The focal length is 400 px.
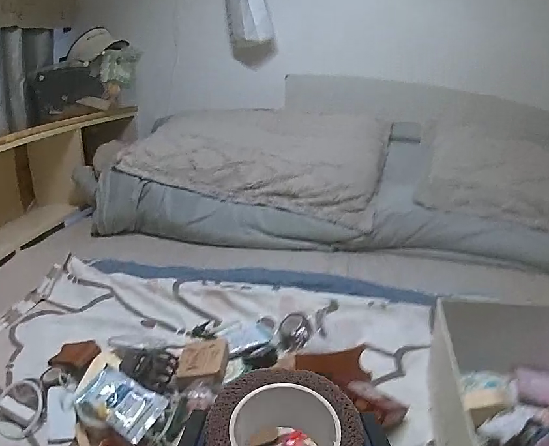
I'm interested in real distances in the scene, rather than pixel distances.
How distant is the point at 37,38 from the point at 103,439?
147.5cm

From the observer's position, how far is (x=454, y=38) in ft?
3.683

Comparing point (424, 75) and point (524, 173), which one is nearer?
point (524, 173)

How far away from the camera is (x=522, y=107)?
1.122m

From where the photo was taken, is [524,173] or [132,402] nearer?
[132,402]

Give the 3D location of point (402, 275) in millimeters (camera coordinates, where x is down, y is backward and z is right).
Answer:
(103, -806, 266)

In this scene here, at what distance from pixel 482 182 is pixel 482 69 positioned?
19.57 inches

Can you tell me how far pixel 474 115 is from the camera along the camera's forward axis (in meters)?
1.169

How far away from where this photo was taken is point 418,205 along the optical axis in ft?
3.081

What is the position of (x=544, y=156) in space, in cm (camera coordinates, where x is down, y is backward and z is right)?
(-23.7, -95.8, 75.4)

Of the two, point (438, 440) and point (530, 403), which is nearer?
point (438, 440)

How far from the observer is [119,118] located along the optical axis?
1429 millimetres

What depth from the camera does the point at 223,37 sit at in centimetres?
128.5

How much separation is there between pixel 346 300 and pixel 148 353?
1.054 ft

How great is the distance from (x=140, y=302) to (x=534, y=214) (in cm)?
89.9

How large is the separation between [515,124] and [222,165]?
0.939 metres

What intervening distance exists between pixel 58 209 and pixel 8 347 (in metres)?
0.728

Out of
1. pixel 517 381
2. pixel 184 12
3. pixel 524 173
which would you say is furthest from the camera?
pixel 184 12

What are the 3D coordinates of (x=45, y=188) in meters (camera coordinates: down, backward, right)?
(-0.156, -1.214, -0.768)

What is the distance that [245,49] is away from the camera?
50.64 inches

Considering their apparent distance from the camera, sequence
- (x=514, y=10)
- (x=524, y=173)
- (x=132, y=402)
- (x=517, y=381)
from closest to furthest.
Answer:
(x=132, y=402) → (x=517, y=381) → (x=524, y=173) → (x=514, y=10)

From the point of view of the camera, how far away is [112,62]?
1.204 meters

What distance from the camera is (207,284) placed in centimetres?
68.9
